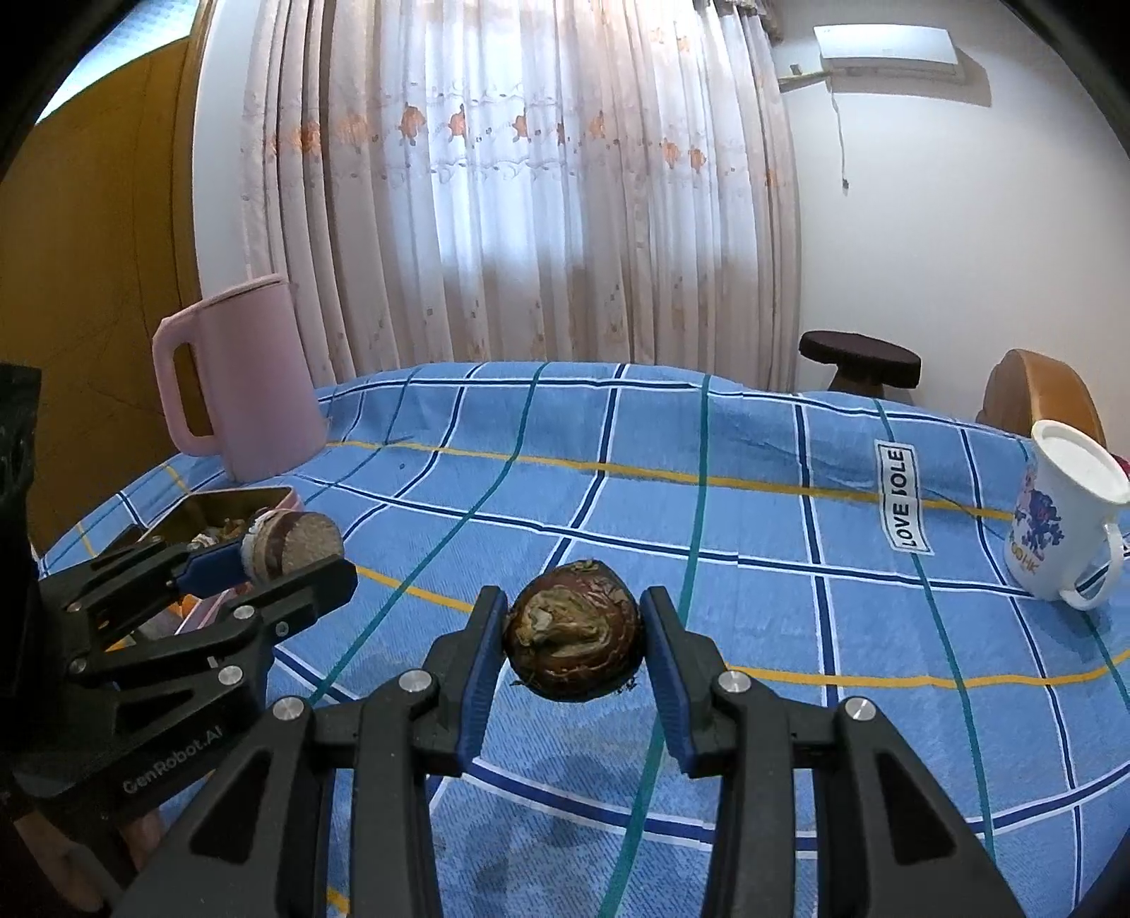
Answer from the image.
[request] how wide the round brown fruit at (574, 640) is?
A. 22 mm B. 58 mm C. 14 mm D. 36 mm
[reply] D
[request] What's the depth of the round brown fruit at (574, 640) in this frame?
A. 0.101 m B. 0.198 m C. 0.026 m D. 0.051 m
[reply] A
